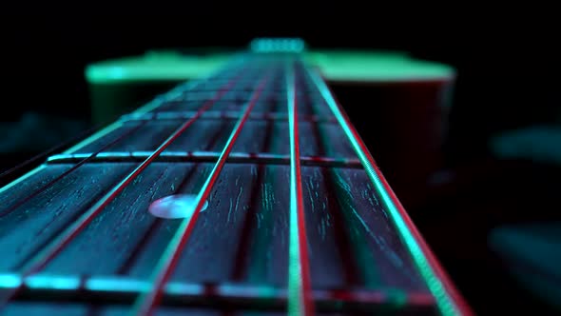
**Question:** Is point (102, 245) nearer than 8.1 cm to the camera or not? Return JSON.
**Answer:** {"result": true}

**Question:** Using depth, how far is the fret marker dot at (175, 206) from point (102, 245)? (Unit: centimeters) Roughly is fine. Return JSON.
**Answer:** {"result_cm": 1}

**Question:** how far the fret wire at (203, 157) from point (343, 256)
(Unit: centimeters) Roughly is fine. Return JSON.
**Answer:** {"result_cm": 3}

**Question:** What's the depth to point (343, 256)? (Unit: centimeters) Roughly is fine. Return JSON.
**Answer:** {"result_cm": 5}

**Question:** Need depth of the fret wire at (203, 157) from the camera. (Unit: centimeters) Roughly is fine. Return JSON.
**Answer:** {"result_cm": 8}

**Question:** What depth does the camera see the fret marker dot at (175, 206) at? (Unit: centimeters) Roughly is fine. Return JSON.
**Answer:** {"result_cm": 7}

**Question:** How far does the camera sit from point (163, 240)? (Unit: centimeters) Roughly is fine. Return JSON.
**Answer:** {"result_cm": 6}

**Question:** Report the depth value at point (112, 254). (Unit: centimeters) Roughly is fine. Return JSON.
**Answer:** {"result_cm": 5}

